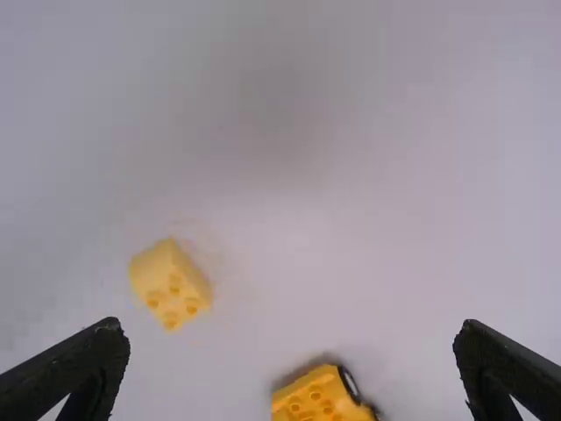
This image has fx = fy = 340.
[request] Which way would a fan aimed from the loose block at <171, 283> at the car push the air, right or left as seen by the camera?
[reply] Right
[request] Suppose something hits the loose block at <171, 283> on the side opposite the car. Does the loose block at <171, 283> move right or left in the image?
[reply] Right
